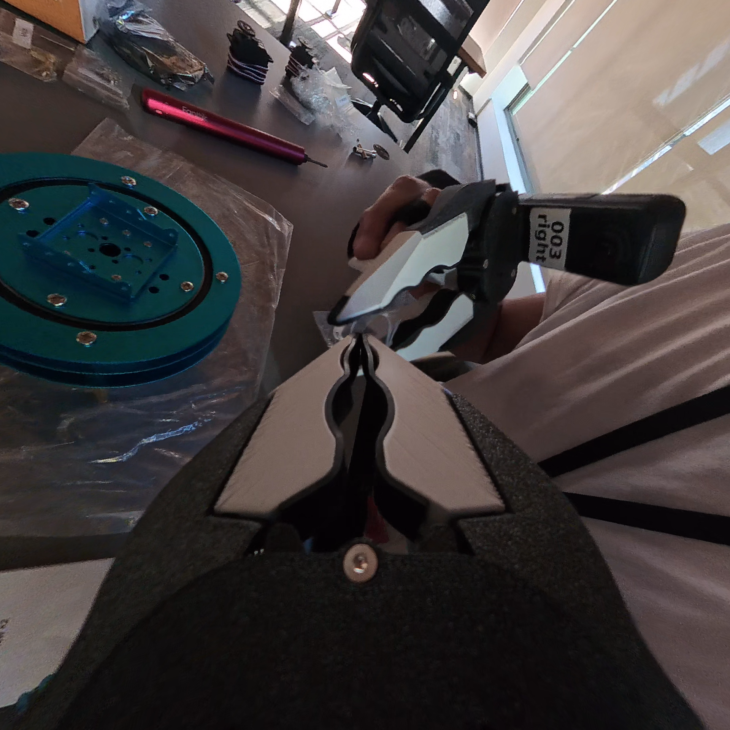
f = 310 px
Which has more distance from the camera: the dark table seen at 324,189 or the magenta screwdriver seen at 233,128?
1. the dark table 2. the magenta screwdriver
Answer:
1
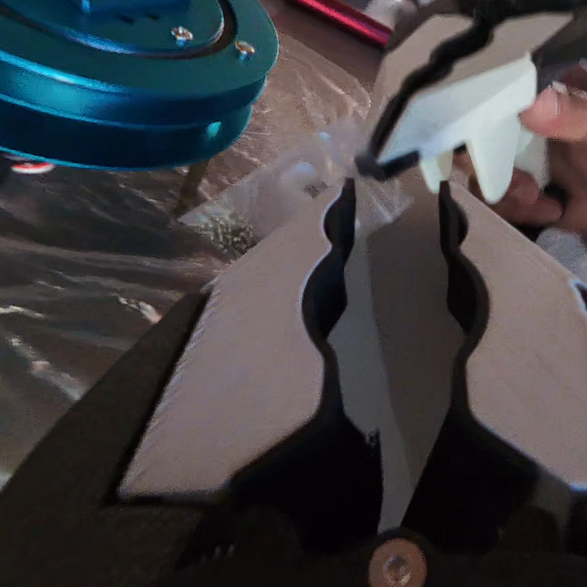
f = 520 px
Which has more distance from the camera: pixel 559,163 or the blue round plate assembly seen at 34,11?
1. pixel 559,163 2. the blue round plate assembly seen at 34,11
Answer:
1
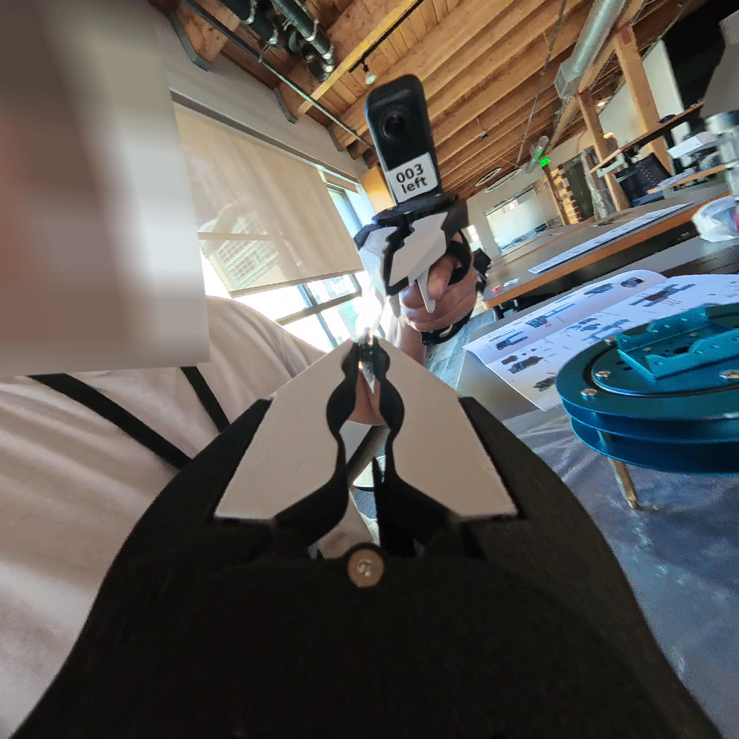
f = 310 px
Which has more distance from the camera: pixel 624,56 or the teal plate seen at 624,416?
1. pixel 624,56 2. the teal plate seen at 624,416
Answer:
1
